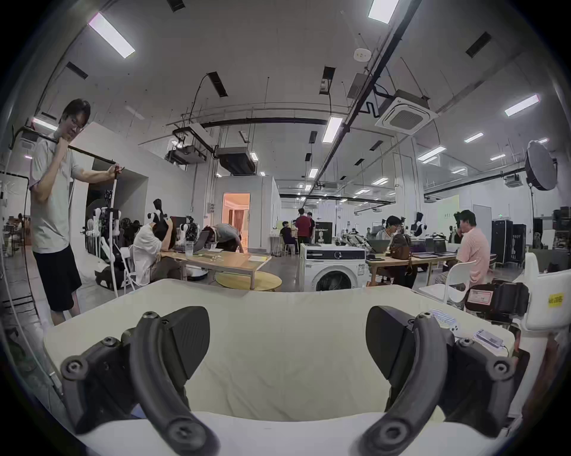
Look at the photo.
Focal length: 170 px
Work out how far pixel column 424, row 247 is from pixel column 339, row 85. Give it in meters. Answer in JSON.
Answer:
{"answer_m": 4.88}
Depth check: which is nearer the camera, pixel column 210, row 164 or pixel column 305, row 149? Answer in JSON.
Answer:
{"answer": "pixel column 210, row 164"}
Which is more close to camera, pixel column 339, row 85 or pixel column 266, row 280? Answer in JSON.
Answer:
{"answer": "pixel column 266, row 280"}
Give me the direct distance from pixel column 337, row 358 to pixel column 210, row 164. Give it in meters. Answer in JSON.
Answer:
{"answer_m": 6.78}
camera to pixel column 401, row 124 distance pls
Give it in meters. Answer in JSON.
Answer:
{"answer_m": 2.55}
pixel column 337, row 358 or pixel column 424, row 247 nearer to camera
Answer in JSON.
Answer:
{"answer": "pixel column 337, row 358"}
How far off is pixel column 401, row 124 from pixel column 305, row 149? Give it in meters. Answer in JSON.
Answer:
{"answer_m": 5.82}
